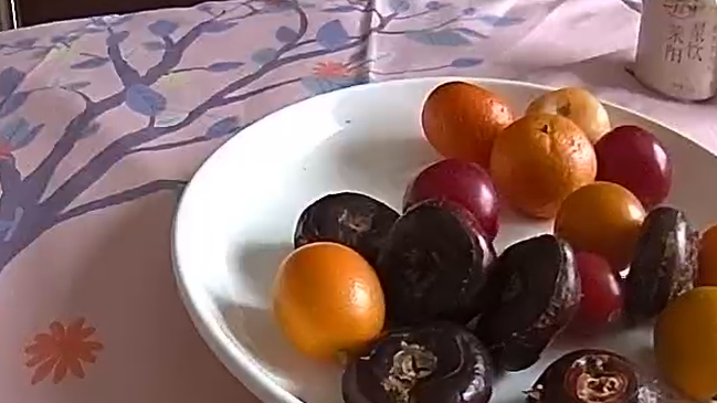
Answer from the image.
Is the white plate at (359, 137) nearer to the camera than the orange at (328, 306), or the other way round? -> orange
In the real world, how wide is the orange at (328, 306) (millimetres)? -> 35
